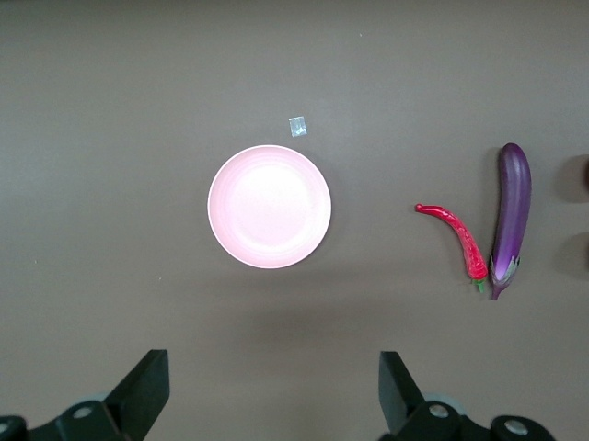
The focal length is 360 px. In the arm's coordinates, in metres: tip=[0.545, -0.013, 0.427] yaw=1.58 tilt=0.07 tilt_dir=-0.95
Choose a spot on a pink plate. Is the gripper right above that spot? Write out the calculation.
Pink plate: pixel (269, 207)
Where the gripper would land: (305, 230)
Offset right in the image ~ -0.059 m
Offset up in the image ~ 0.038 m
Image right, in the arm's axes = (cos(yaw), sin(yaw)) = (cos(1.58), sin(1.58)) = (-0.009, 1.000)
Image up, in the arm's axes = (-sin(yaw), cos(yaw)) = (-1.000, -0.009)
Move = offset right * image right + offset up * image up = -0.059 * (-0.009, 1.000) + 0.038 * (-1.000, -0.009) = (-0.037, -0.059) m
New position = tip + move = (0.545, -0.013) + (-0.037, -0.059) = (0.508, -0.072) m
Length of the move = sqrt((-0.037)**2 + (-0.059)**2) = 0.070 m
Lined up (within 0.02 m)? 0.070 >= 0.02, so no
